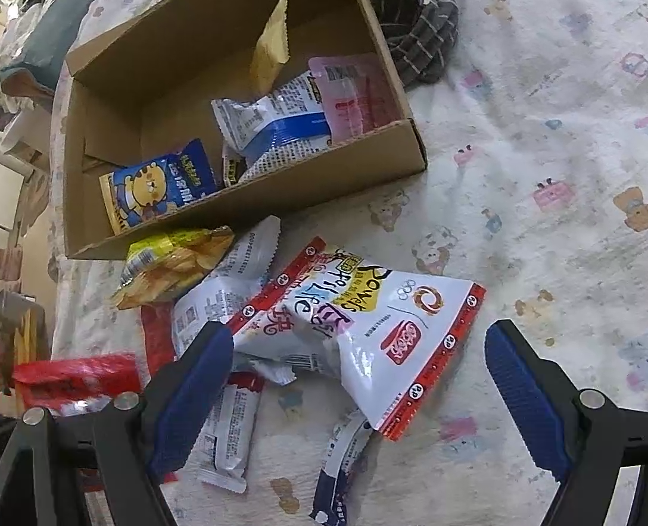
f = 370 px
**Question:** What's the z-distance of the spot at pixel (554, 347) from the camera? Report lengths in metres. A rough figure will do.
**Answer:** That's 0.16 metres.

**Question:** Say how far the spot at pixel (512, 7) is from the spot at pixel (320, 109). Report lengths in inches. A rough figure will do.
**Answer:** Straight line: 7 inches.

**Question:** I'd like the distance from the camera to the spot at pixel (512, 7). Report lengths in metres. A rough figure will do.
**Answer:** Somewhere near 0.22 metres.

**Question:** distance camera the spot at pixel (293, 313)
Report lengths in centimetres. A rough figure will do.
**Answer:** 18 centimetres from the camera.

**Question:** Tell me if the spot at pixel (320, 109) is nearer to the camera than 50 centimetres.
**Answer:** Yes.

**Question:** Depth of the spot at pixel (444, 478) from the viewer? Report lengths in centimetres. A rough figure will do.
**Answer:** 16 centimetres, roughly.

